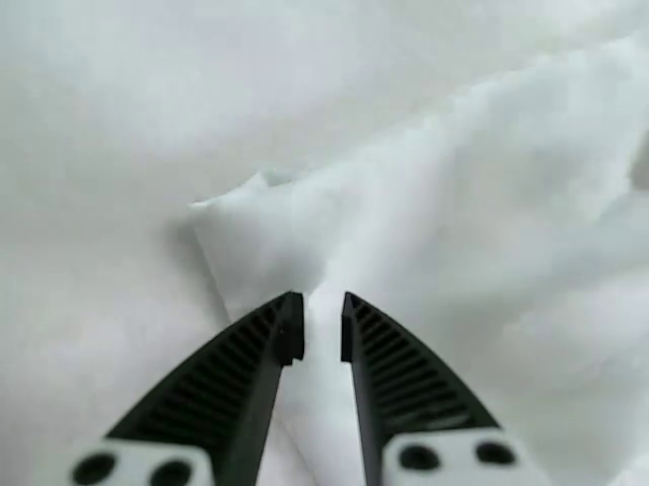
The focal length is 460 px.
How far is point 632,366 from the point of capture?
18.2cm

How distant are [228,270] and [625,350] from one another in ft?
0.515

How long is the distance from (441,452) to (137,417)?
0.055m

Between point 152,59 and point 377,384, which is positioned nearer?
point 377,384

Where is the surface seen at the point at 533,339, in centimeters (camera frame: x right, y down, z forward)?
(8.2, 3.8, 17.9)

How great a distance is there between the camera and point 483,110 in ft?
0.541

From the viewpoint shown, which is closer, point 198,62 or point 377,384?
point 377,384

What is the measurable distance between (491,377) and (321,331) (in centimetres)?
6.9

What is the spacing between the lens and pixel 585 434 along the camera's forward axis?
0.609 ft

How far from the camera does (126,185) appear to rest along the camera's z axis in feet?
0.516

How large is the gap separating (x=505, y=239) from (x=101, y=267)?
147 millimetres

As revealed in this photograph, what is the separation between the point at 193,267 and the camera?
0.536 feet

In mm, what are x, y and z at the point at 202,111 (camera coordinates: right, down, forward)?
(-41, -45, 156)

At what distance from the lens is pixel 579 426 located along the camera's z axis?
18.5cm

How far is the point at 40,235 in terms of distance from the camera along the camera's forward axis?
0.513ft

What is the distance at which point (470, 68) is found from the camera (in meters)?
0.162

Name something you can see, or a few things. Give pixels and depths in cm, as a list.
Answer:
- white shirt [455, 204]: 17.0 cm

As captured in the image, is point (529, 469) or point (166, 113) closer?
point (529, 469)
